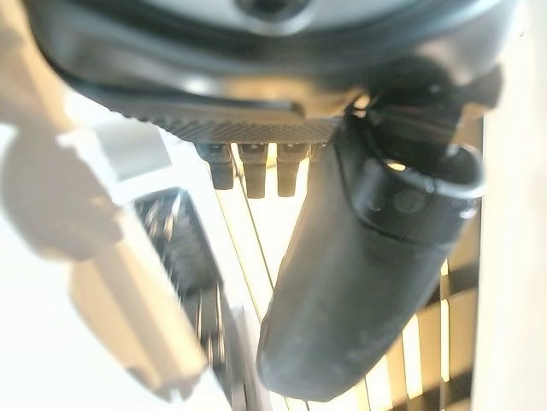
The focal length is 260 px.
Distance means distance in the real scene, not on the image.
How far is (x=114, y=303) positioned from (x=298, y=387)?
7.0 centimetres

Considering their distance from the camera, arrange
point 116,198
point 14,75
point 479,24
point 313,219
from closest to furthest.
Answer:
point 479,24 → point 313,219 → point 14,75 → point 116,198

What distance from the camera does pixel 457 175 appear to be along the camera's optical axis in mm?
52

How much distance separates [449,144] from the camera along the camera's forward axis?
5.6 cm

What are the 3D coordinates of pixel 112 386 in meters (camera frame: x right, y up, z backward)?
(-0.056, -0.056, -0.085)

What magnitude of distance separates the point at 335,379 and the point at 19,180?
5.13 inches

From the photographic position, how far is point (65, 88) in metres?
0.10

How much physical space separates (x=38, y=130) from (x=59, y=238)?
42 mm

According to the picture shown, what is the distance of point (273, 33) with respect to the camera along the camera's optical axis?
0.04 m

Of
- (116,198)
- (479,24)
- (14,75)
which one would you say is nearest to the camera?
(479,24)

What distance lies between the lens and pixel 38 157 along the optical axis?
100mm

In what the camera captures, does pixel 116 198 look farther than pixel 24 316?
Yes

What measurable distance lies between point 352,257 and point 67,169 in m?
0.12

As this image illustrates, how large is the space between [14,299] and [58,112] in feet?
0.23

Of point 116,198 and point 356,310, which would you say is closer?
point 356,310

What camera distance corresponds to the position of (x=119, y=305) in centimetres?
9.4

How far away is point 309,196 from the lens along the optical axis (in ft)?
0.21

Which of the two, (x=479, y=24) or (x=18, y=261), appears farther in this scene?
(x=18, y=261)

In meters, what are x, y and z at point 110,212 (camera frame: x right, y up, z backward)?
(-0.080, 0.001, -0.120)

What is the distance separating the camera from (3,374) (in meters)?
0.06

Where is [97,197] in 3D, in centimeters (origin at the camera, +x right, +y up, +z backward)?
(-8.3, 0.8, -11.6)

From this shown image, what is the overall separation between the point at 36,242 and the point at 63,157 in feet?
0.11

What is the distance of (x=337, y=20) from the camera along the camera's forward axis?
0.04 metres
